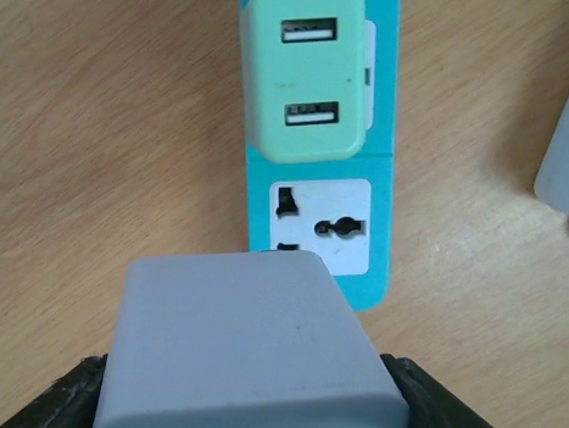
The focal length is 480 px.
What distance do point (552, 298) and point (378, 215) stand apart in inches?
3.98

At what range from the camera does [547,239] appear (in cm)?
20.3

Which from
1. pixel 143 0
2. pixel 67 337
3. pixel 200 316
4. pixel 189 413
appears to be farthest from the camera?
pixel 67 337

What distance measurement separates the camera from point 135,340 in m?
0.081

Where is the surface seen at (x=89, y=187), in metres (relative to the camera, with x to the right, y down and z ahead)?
(-0.077, -0.011, 0.182)

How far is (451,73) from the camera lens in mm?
184

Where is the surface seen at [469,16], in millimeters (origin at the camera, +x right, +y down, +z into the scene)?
(67, -72, 179)

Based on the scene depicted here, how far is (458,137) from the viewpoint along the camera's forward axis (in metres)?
0.190

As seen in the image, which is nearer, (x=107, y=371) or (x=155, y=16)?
(x=107, y=371)

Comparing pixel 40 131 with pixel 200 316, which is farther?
pixel 40 131

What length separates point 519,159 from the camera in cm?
19.4

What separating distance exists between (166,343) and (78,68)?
0.429ft

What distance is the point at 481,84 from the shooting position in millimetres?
186

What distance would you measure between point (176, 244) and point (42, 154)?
63 millimetres

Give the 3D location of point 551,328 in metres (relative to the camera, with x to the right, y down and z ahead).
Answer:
(0.115, 0.049, 0.214)

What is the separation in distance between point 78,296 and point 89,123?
0.072 meters

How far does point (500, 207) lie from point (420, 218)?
3.2 centimetres

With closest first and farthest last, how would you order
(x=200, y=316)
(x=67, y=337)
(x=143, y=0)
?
1. (x=200, y=316)
2. (x=143, y=0)
3. (x=67, y=337)

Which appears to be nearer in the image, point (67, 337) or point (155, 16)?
point (155, 16)

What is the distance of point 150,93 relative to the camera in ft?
0.576

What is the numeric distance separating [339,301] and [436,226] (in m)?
0.112

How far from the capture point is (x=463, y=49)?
0.182 meters

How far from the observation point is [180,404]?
0.221ft
